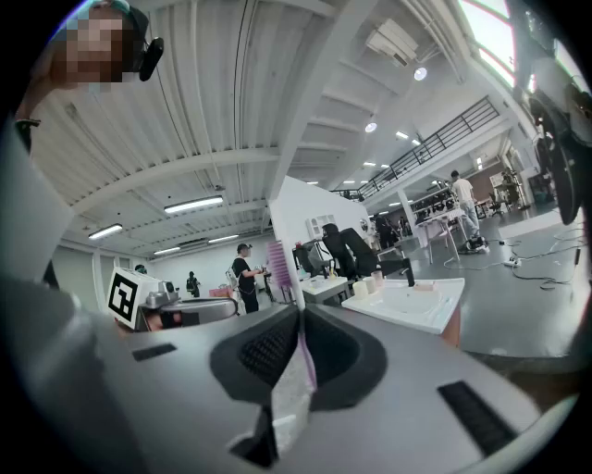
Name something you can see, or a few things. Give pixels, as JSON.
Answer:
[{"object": "lilac toothbrush", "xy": [307, 364]}]

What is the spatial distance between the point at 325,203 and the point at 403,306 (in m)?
4.481

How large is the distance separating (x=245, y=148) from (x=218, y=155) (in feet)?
1.393

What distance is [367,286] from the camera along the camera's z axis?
845mm

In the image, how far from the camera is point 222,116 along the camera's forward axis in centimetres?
124.6

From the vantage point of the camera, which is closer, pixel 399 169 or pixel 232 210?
pixel 232 210

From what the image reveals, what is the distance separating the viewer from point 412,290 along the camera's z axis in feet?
2.180

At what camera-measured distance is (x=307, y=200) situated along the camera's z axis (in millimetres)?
4502

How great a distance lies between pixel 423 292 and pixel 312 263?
199.2 cm

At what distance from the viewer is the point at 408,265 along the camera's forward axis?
27.95 inches

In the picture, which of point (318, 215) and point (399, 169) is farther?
point (399, 169)

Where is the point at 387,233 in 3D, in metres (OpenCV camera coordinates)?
(2.964, -0.067, 4.416)

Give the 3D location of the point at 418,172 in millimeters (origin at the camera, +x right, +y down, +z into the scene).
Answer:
(4847, -2616, 4502)

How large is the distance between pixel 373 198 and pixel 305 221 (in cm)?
461.5

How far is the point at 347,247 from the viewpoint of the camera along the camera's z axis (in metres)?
1.877

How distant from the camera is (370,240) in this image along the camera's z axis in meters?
5.035

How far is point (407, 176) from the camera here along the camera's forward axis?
493.4 centimetres

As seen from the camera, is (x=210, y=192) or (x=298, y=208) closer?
(x=210, y=192)
